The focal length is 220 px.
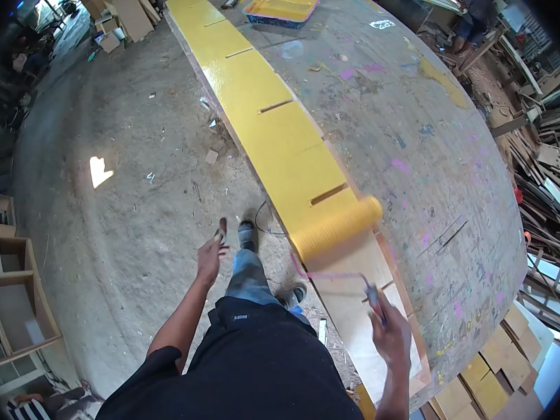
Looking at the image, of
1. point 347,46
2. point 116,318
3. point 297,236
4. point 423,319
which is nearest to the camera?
point 297,236

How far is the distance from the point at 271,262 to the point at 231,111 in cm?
100.8

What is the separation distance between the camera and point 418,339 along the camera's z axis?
1.629ft

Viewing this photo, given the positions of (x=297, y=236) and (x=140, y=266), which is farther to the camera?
(x=140, y=266)

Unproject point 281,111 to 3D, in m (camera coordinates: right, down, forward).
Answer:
(0.006, -0.278, 0.564)

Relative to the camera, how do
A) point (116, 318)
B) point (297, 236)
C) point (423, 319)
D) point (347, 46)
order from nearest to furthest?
point (297, 236), point (423, 319), point (347, 46), point (116, 318)

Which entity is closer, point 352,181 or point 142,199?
point 352,181

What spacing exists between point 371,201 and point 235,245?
1.026 meters

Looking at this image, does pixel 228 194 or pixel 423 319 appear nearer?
pixel 423 319

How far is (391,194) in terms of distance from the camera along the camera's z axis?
591mm

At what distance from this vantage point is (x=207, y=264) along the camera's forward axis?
0.511 m

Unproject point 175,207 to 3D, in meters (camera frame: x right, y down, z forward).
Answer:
(-0.733, -0.022, 1.395)

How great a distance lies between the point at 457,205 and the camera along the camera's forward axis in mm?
598

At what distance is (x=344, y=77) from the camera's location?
643mm

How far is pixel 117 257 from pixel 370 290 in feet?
5.605

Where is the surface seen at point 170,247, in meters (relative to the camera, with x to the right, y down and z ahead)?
(-0.765, 0.258, 1.351)

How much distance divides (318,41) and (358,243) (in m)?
0.796

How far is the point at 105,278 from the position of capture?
125.2 centimetres

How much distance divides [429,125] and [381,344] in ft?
2.510

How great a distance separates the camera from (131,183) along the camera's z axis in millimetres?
1396

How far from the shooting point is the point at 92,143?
4.613 feet

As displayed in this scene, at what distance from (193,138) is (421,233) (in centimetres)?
151.9

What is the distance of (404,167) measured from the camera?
1.987ft
